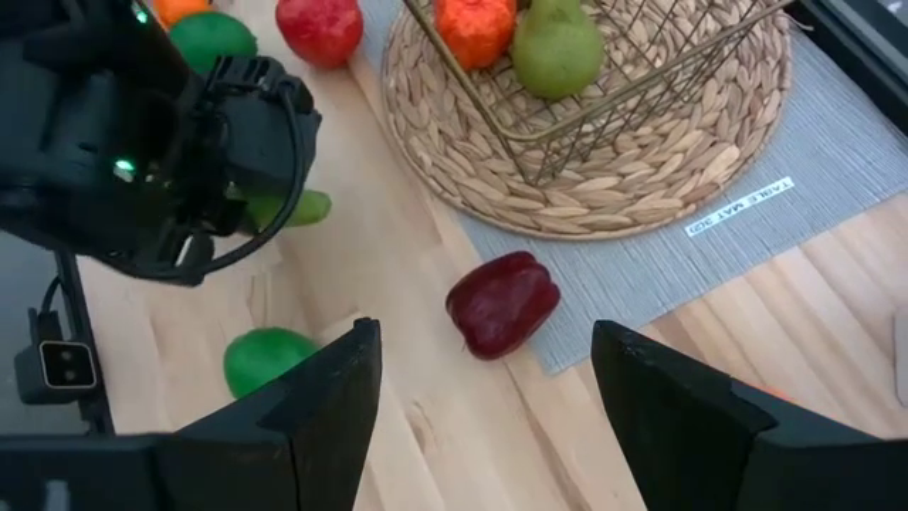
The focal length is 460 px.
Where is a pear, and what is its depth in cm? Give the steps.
Location: (559, 43)
Endpoints: (511, 49), (603, 49)
Apparent size = 603 − 511 = 92 px
True size ≈ 7.6 cm
Distance from the camera = focal length × true size ÷ apparent size = 460 × 7.6 ÷ 92 = 38.0 cm
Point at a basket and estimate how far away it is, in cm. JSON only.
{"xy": [673, 37], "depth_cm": 42.6}
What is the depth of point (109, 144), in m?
0.185
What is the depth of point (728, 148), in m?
0.387
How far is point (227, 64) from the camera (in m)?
0.298
